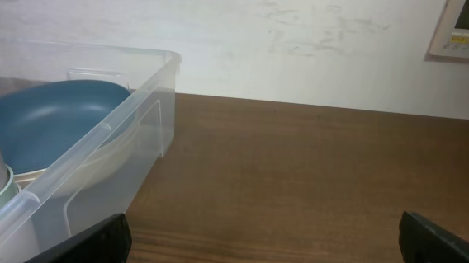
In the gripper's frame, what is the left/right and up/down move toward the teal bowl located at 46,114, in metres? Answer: It's 0.318 metres to the left and 0.071 metres down in the gripper's frame.
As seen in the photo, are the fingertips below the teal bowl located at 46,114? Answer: Yes.
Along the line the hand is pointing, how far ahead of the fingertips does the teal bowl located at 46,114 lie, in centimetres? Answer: Something like 29.6 centimetres.
